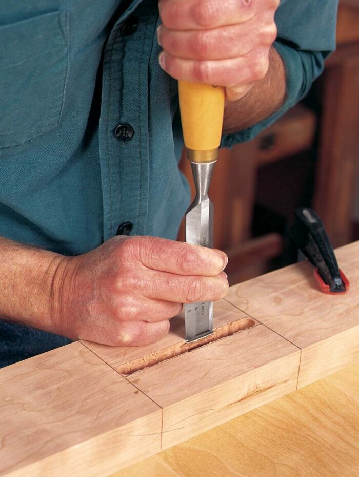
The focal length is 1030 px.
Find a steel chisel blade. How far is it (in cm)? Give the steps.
Pixel: (205, 240)
Edges: (197, 338), (202, 164)
Apparent size = sqrt((202 - 197)**2 + (338 - 164)**2) = 174 px
Physical size ~ 12.0 cm
Depth = focal length * physical size / apparent size = 1030 * 12.0 / 174 = 71.0 cm
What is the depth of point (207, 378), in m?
0.68
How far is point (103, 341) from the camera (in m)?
0.72
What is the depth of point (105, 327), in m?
0.72
